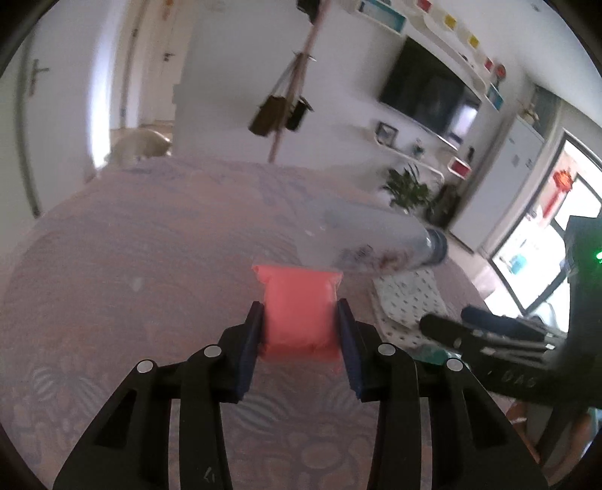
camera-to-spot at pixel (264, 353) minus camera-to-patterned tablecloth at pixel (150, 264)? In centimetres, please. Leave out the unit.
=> -4.6
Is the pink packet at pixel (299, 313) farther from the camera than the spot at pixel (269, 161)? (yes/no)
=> No
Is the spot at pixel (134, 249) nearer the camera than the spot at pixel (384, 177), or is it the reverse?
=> spot at pixel (134, 249)
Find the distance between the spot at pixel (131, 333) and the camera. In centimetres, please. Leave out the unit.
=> 10.5
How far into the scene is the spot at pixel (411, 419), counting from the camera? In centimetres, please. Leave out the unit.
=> 4.3
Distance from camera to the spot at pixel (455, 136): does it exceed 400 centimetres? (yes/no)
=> No
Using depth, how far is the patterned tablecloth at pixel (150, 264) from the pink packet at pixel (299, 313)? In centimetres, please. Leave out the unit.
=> 11.6
